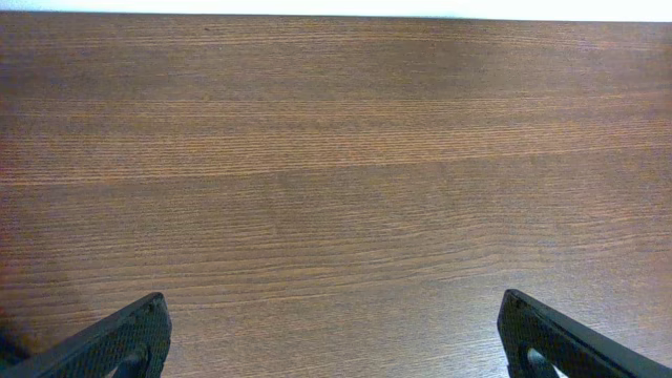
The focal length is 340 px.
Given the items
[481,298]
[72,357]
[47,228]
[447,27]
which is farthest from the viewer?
[447,27]

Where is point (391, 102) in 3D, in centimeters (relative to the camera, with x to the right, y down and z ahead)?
(5.0, -8.1, 31.8)

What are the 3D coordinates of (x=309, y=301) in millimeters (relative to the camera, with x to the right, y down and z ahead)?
(-22, 90, 274)

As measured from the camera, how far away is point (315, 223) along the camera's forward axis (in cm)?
28.6

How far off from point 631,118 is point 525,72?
128mm

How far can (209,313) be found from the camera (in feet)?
0.855

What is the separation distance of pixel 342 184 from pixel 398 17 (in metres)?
0.179

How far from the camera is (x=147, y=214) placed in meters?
0.267

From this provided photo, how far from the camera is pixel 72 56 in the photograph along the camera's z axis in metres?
0.280

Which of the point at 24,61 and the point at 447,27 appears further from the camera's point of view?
the point at 447,27

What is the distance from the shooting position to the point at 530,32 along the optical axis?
1.176 ft

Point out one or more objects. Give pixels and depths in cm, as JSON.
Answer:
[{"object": "bare table", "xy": [336, 158], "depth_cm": 30.0}]

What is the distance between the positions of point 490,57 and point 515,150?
0.099m

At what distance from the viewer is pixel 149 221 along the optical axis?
266 mm

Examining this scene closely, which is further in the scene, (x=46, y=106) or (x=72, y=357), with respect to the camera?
(x=46, y=106)

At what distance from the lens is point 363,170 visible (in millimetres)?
301

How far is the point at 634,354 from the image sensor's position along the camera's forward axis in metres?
0.061

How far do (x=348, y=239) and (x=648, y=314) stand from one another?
0.297 m
